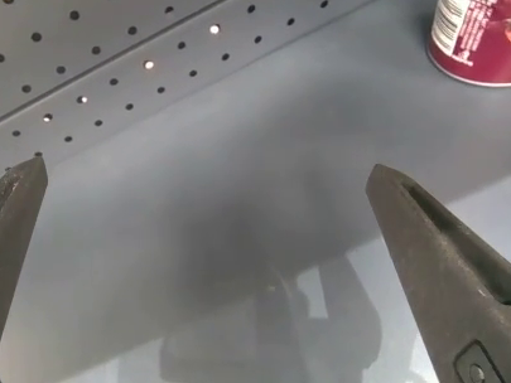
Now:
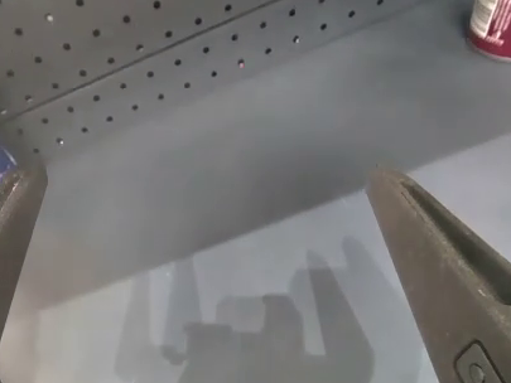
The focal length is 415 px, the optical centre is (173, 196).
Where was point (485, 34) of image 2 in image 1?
[450, 53]
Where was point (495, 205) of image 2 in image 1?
hidden
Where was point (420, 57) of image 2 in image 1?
[375, 77]
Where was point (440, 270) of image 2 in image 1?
on the gripper
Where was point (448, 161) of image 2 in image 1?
hidden
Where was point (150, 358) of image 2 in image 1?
out of view
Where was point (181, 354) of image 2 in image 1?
out of view
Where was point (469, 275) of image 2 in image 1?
on the gripper
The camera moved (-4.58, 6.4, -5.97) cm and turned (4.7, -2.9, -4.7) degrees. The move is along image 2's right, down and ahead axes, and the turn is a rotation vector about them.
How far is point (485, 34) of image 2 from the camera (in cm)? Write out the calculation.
In image 1: (450, 53)
Lens distortion: small
With the camera's turn undone = (450, 53) rotated by (-4.7, 2.9, 4.7) degrees = (484, 110)
Shift in y = 110 − 34 = 76 px
Pixels from centre = 110 − 196 = -86 px
Depth = (focal length × move down − pixels from centre × move ahead) ÷ shift = (415 × 6.4 − (-86) × (-5.97)) ÷ 76 = (2656 − 513.42) ÷ 76 = 2142.58 ÷ 76 = 28.2 cm
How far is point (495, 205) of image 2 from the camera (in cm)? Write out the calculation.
In image 1: hidden, so can't triangulate
Estimated depth ≈ 23.0 cm
